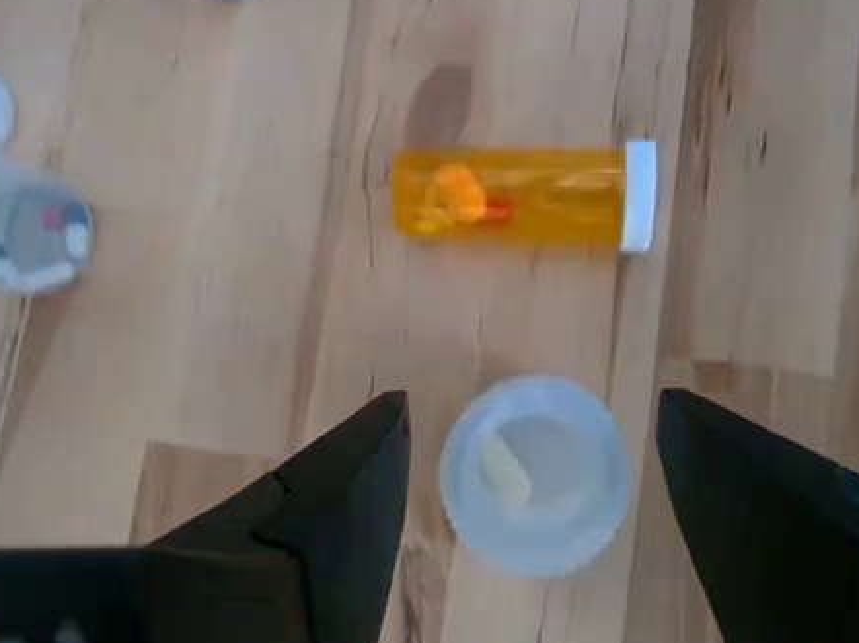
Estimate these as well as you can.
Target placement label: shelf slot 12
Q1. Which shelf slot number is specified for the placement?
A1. The specified shelf slot is number 12.

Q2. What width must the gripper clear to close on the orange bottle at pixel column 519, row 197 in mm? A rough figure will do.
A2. ~23 mm.

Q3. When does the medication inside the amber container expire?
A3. The expiry date cannot be determined from this photograph.

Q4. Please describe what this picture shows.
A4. The picture shows a wooden surface viewed from above, with a translucent orange container with a white lid lying on its side, a round white cap between two dark gripper fingers, and part of a clear container holding small items at the left edge.

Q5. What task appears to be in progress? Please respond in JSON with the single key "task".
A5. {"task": "positioning the gripper around a round white cap, possibly to grasp it"}

